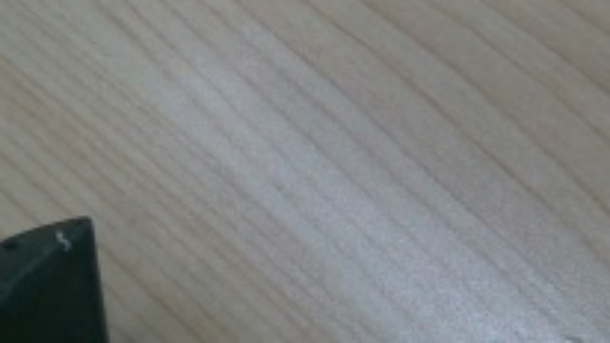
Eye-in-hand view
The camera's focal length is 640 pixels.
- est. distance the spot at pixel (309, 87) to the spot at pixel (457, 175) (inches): 1.3
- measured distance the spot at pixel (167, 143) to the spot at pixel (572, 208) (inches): 2.8
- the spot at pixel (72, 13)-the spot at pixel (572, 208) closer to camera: spot at pixel (572, 208)
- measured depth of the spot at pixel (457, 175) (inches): 4.3
